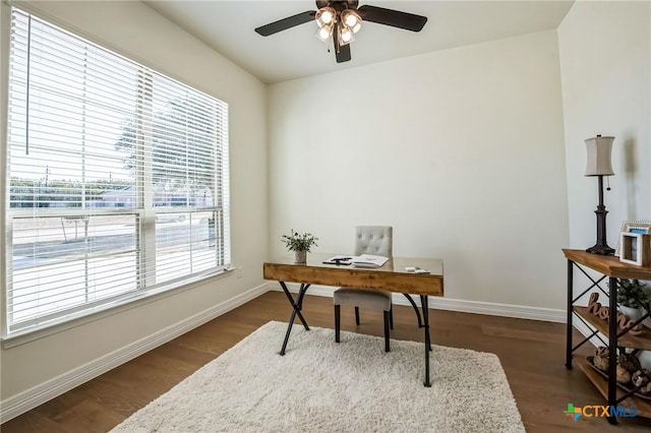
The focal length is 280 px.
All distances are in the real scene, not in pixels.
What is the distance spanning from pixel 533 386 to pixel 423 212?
1823 millimetres

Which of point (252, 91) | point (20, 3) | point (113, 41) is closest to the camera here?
point (20, 3)

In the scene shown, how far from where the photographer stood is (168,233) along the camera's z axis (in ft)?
8.59

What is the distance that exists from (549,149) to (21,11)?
4.19 meters

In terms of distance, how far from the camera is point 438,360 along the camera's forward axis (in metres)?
2.06

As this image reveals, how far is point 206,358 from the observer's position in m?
2.19

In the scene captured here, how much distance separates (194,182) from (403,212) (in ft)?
7.61

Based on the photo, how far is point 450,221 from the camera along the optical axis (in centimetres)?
309

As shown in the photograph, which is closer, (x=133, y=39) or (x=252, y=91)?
(x=133, y=39)

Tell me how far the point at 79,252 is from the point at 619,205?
3.80 m

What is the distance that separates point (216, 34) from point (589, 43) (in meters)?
3.27

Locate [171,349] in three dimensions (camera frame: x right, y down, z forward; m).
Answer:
(-1.30, 1.12, 2.35)

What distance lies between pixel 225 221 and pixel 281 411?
86.3 inches

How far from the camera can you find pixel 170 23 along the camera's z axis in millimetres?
2590

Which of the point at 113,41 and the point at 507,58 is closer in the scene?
the point at 113,41

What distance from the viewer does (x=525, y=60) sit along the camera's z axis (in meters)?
2.82

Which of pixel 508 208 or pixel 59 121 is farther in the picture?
pixel 508 208

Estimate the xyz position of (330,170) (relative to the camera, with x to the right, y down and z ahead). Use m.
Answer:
(0.06, -0.61, 3.66)

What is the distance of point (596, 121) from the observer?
2.18 meters

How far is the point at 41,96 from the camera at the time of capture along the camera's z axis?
5.76 ft

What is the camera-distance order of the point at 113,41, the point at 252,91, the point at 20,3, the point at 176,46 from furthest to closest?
1. the point at 252,91
2. the point at 176,46
3. the point at 113,41
4. the point at 20,3

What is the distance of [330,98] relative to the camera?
3.64m

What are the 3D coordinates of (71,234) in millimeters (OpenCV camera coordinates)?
(-1732, 122, 1909)
